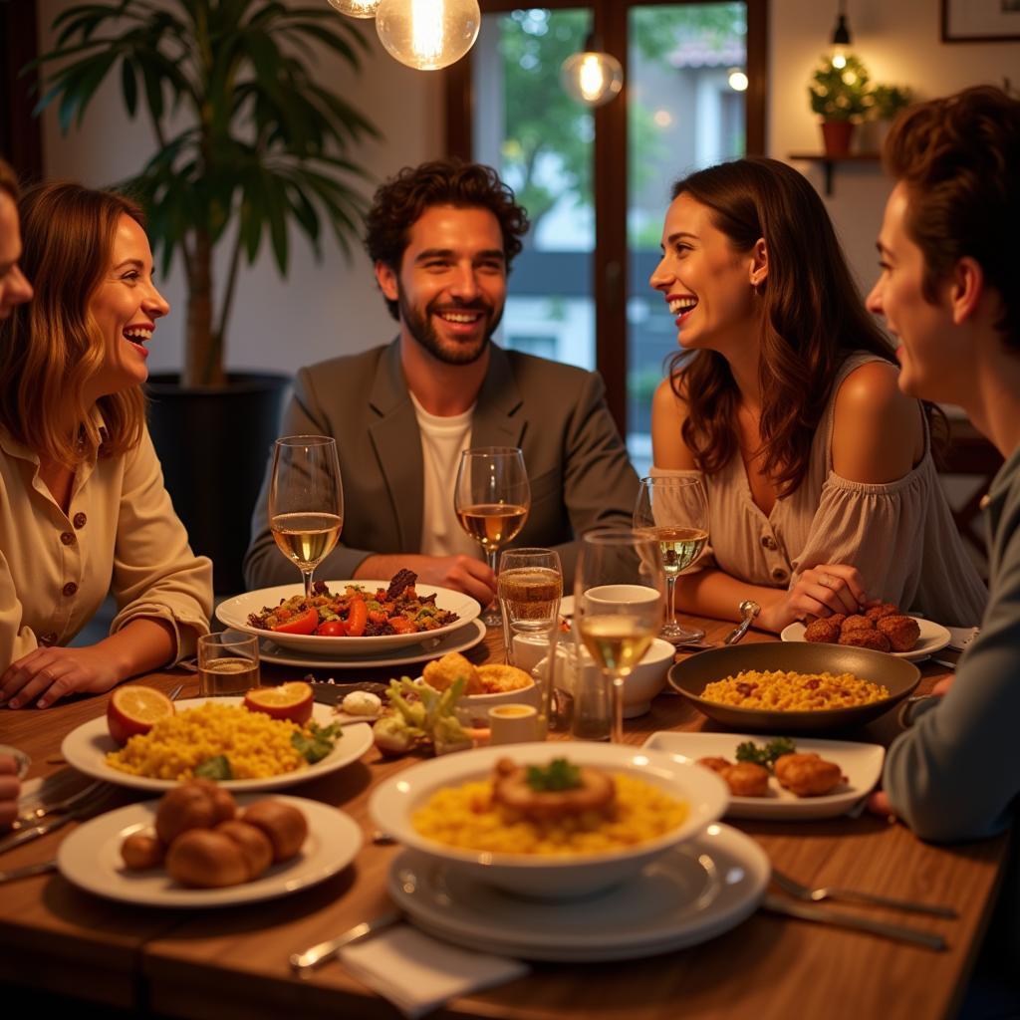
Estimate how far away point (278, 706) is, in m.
1.585
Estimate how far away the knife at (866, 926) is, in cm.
119.1
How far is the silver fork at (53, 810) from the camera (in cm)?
144.1
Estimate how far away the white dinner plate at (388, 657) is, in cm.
200.0
